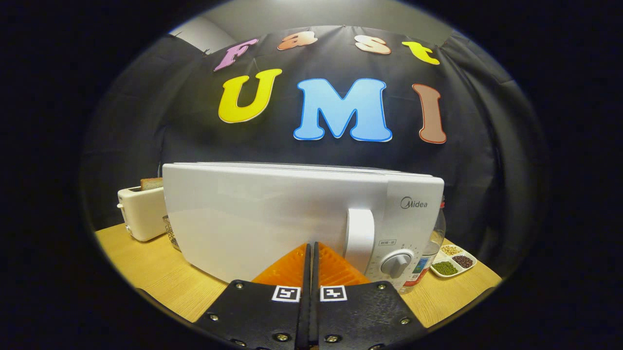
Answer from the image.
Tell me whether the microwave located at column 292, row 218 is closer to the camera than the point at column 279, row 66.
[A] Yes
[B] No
A

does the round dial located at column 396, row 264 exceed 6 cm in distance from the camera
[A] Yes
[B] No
A

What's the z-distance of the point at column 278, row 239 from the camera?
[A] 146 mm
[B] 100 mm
A

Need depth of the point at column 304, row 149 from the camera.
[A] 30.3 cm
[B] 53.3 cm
B

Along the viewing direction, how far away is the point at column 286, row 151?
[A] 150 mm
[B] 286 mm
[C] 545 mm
C

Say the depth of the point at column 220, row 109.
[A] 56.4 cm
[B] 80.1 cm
A

